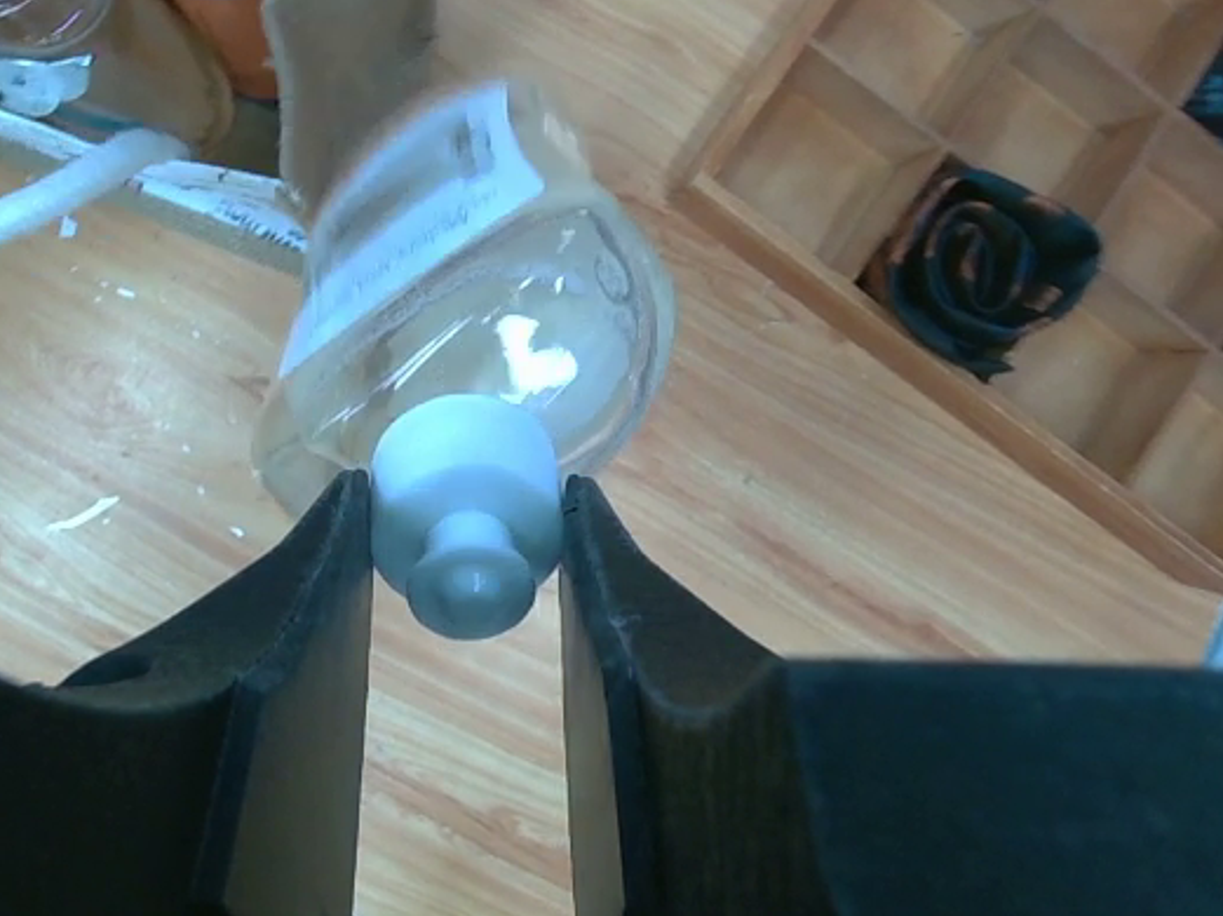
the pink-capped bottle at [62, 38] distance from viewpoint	27.8 cm.
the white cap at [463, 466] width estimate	2.7 cm.
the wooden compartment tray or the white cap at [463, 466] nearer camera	The white cap.
